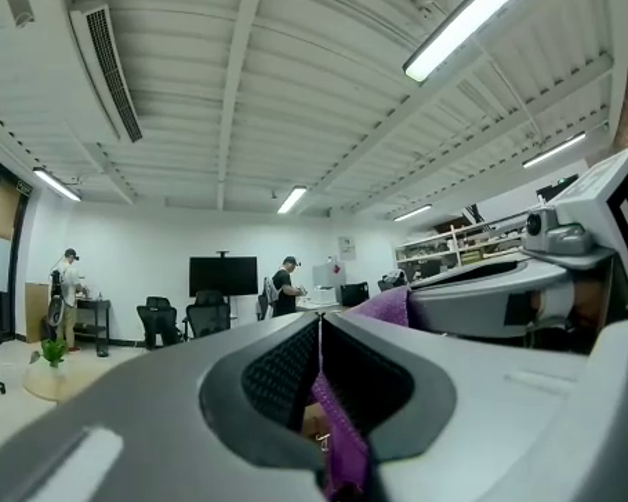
**What's the camera's distance to the surface at <425, 346>? Use mm.**
approximately 68 mm

**Looking at this photo, what's the depth of the surface at <435, 364>? Use mm.**
approximately 58 mm

**Camera-to-surface at <202, 397> range? Use mm.**
approximately 49 mm

**How far back from the lens is the surface at <178, 374>? Use mm.**
approximately 56 mm

**The surface at <269, 384>: less than 30 mm from camera? Yes or no?**
no

